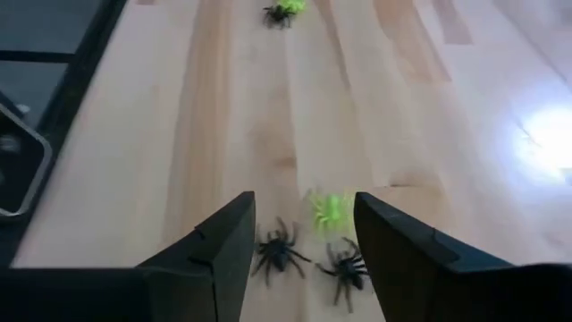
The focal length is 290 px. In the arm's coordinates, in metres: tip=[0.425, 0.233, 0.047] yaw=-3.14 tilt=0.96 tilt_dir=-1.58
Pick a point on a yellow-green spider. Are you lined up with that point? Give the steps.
Yellow-green spider: at (331, 208)
Where the gripper would land if it went straight down: (303, 249)
Gap right in the image: about 0.015 m
Gap up in the image: about 0.022 m
Image right, in the arm's axes = (cos(yaw), sin(yaw)) = (cos(-3.14), sin(-3.14)) = (-1.000, -0.002)
Image up, in the arm's axes = (-sin(yaw), cos(yaw)) = (0.002, -1.000)
Move = gap right * image right + gap up * image up = 0.015 * (-1.000, -0.002) + 0.022 * (0.002, -1.000) = (-0.015, -0.022) m
Goal = tip + move = (0.425, 0.233) + (-0.015, -0.022) = (0.410, 0.211) m
Length of the move = sqrt((-0.015)^2 + (-0.022)^2) = 0.027 m
Lined up (within 0.02 m)? 0.027 >= 0.02, so no
